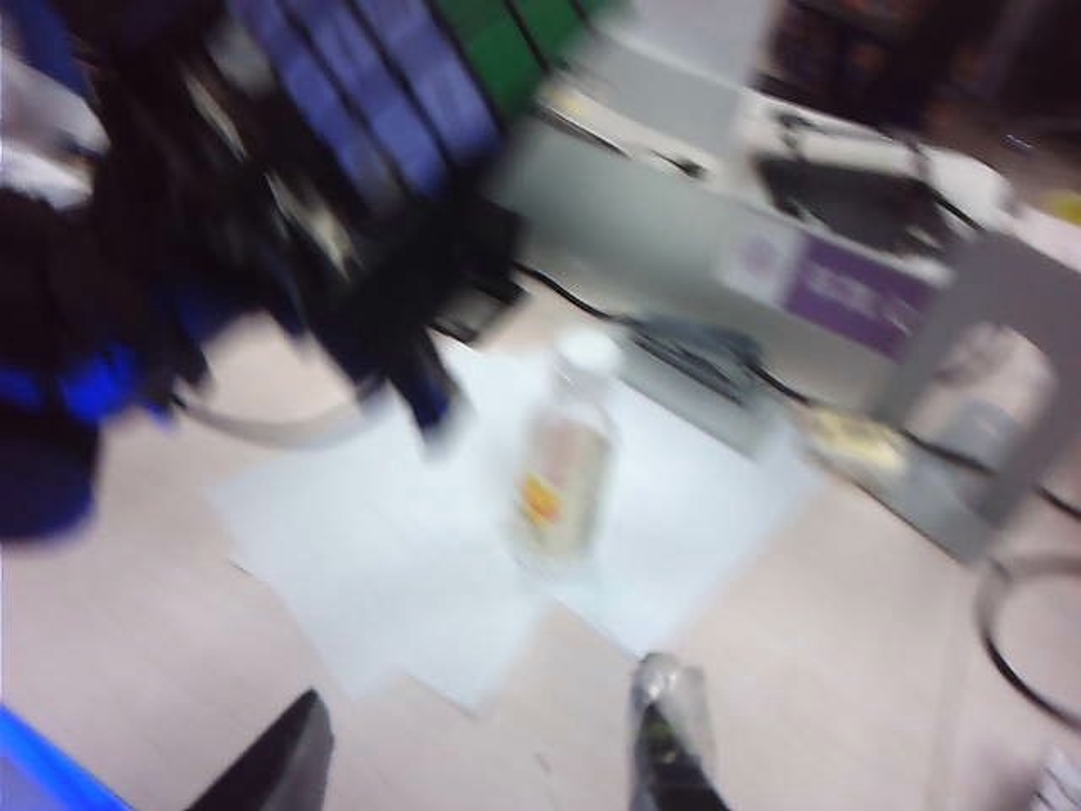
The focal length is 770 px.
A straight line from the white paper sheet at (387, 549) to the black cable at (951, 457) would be 0.525m long.
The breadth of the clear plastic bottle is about 0.055m.
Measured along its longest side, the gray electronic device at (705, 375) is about 0.170m.
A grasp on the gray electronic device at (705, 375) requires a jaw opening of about 0.095m.
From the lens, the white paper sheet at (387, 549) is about 0.581m away.
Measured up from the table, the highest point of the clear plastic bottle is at 0.202m.
